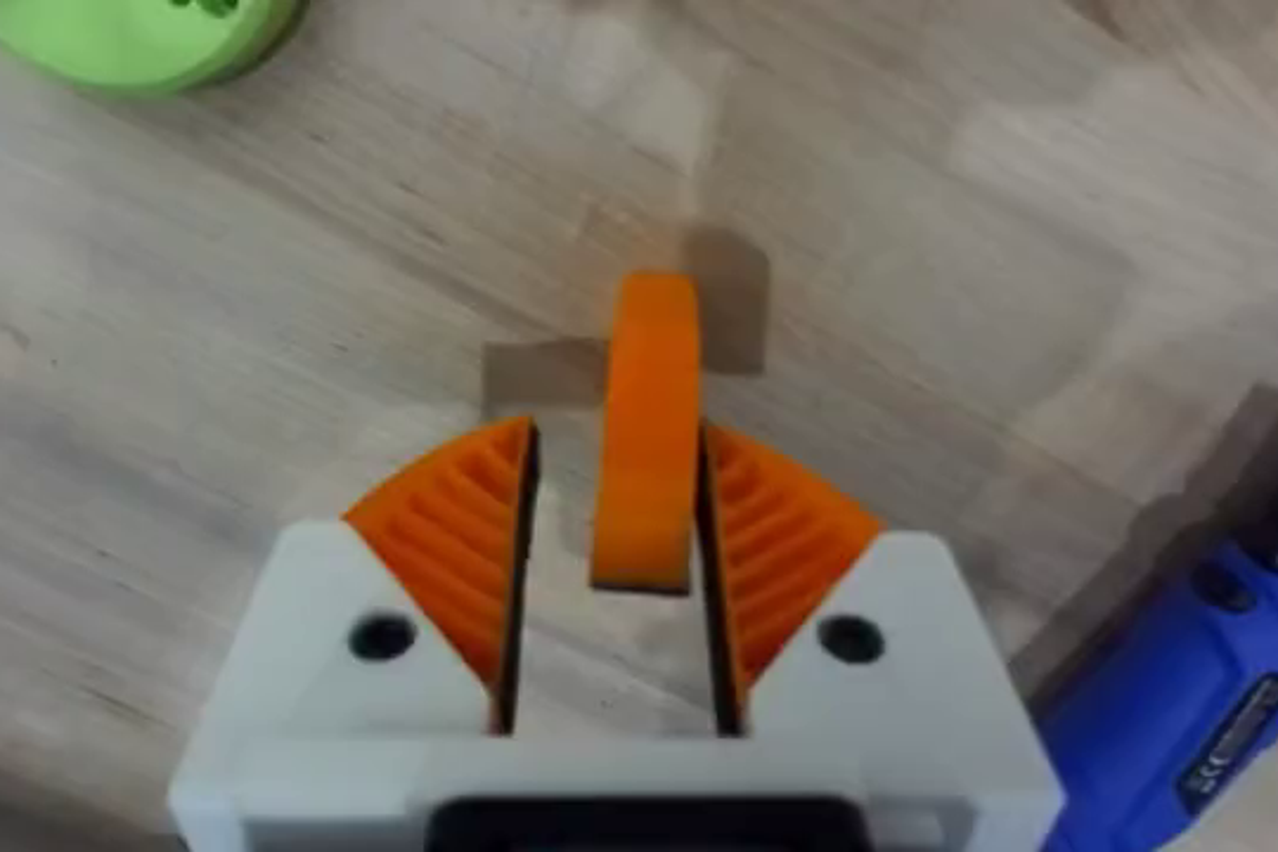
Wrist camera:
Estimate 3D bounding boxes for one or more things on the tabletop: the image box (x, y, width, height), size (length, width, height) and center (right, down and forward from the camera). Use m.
1. black plastic part: [1193, 561, 64, 52], [0.009, 0.007, 0.033], [0.159, 0.039, 0.252] m

